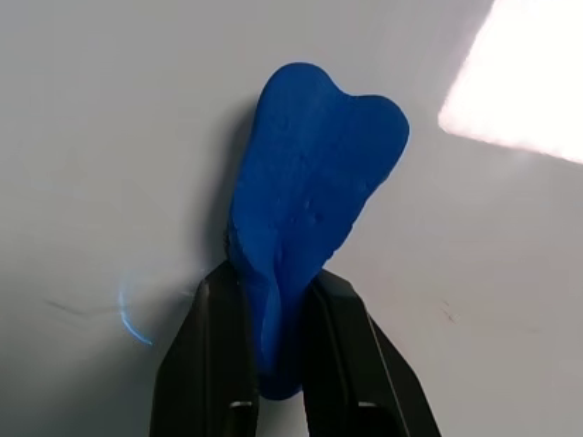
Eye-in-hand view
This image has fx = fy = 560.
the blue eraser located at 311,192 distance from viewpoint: 5 inches.
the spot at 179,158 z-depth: 5 inches.
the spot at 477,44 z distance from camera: 6 inches.
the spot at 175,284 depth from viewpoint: 6 inches.
